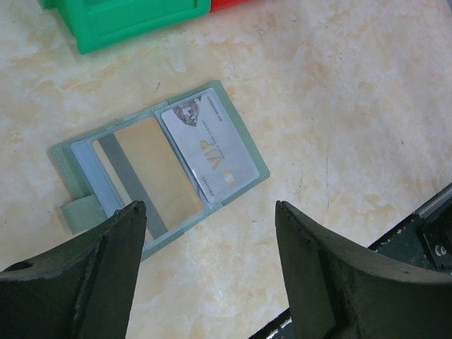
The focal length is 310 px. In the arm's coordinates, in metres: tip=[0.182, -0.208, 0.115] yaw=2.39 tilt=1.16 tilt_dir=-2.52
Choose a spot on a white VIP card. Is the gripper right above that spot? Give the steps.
White VIP card: pixel (197, 120)
Where the gripper would land: (159, 222)
Gap right in the image ≈ 0.028 m
Gap up in the image ≈ 0.088 m
Image right, in the arm's axes = (cos(yaw), sin(yaw)) = (cos(2.39), sin(2.39)) = (-0.731, 0.683)
Image up, in the arm's axes = (-sin(yaw), cos(yaw)) = (-0.683, -0.731)
Move = gap right · image right + gap up · image up = 0.028 · (-0.731, 0.683) + 0.088 · (-0.683, -0.731) = (-0.081, -0.045) m
Goal = tip + move = (0.182, -0.208) + (-0.081, -0.045) = (0.101, -0.253) m
Length of the move = √((-0.081)² + (-0.045)²) = 0.093 m
Lined up (within 0.02 m)? 0.093 ≥ 0.02, so no
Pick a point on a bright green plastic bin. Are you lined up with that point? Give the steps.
Bright green plastic bin: pixel (104, 21)
Where the gripper would land: (159, 222)
Gap right in the image ≈ -0.056 m
Gap up in the image ≈ 0.134 m
Image right, in the arm's axes = (cos(yaw), sin(yaw)) = (cos(2.39), sin(2.39)) = (-0.731, 0.683)
Image up, in the arm's axes = (-sin(yaw), cos(yaw)) = (-0.683, -0.731)
Move = gap right · image right + gap up · image up = -0.056 · (-0.731, 0.683) + 0.134 · (-0.683, -0.731) = (-0.051, -0.136) m
Goal = tip + move = (0.182, -0.208) + (-0.051, -0.136) = (0.131, -0.344) m
Length of the move = √((-0.051)² + (-0.136)²) = 0.145 m
Lined up (within 0.02 m)? 0.145 ≥ 0.02, so no
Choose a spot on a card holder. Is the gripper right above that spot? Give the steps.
Card holder: pixel (172, 157)
Where the gripper would land: (159, 222)
Gap right in the image ≈ 0.007 m
Gap up in the image ≈ 0.052 m
Image right, in the arm's axes = (cos(yaw), sin(yaw)) = (cos(2.39), sin(2.39)) = (-0.731, 0.683)
Image up, in the arm's axes = (-sin(yaw), cos(yaw)) = (-0.683, -0.731)
Move = gap right · image right + gap up · image up = 0.007 · (-0.731, 0.683) + 0.052 · (-0.683, -0.731) = (-0.041, -0.033) m
Goal = tip + move = (0.182, -0.208) + (-0.041, -0.033) = (0.141, -0.241) m
Length of the move = √((-0.041)² + (-0.033)²) = 0.053 m
Lined up (within 0.02 m)? 0.053 ≥ 0.02, so no
